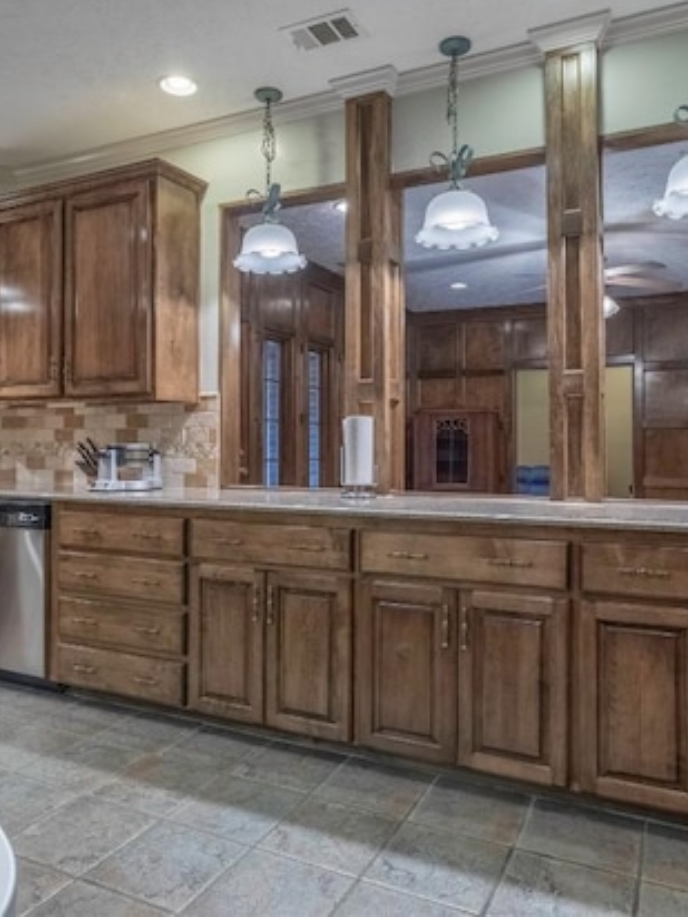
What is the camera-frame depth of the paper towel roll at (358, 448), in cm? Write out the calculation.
Opposite edges: (358, 414), (358, 490)
Real size across the view ≈ 31.3 cm
Apparent size = 490 - 414 = 76 px
Focal length ≈ 690 px
Depth = focal length × real size / apparent size = 690 × 31.3 / 76 = 284.2 cm
